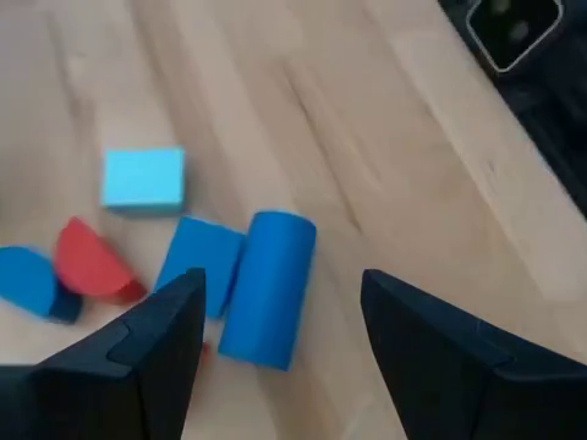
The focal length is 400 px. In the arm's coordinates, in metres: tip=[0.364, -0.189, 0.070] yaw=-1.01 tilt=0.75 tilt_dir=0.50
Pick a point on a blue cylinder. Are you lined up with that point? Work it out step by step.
Blue cylinder: pixel (267, 297)
Spot straight below the gripper: (268, 319)
Error right in the picture ≈ -0.001 m
Error up in the picture ≈ 0.009 m
Picture right, in the arm's axes = (cos(yaw), sin(yaw)) = (cos(-1.01), sin(-1.01)) = (0.532, -0.847)
Picture up, in the arm's axes = (-sin(yaw), cos(yaw)) = (0.847, 0.532)
Move = error right * picture right + error up * picture up = -0.001 * (0.532, -0.847) + 0.009 * (0.847, 0.532) = (0.007, 0.006) m
Target = tip + move = (0.364, -0.189) + (0.007, 0.006) = (0.371, -0.183) m
Distance to move = sqrt(0.007^2 + 0.006^2) = 0.009 m
Lined up (within 0.02 m)? 0.009 < 0.02, so yes
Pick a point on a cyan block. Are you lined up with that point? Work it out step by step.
Cyan block: pixel (142, 182)
Spot straight below the gripper: (268, 319)
Error right in the picture ≈ -0.056 m
Error up in the picture ≈ 0.062 m
Picture right, in the arm's axes = (cos(yaw), sin(yaw)) = (cos(-1.01), sin(-1.01)) = (0.532, -0.847)
Picture up, in the arm's axes = (-sin(yaw), cos(yaw)) = (0.847, 0.532)
Move = error right * picture right + error up * picture up = -0.056 * (0.532, -0.847) + 0.062 * (0.847, 0.532) = (0.023, 0.080) m
Target = tip + move = (0.364, -0.189) + (0.023, 0.080) = (0.387, -0.109) m
Distance to move = sqrt(0.023^2 + 0.080^2) = 0.083 m
Lined up (within 0.02 m)? 0.083 >= 0.02, so no
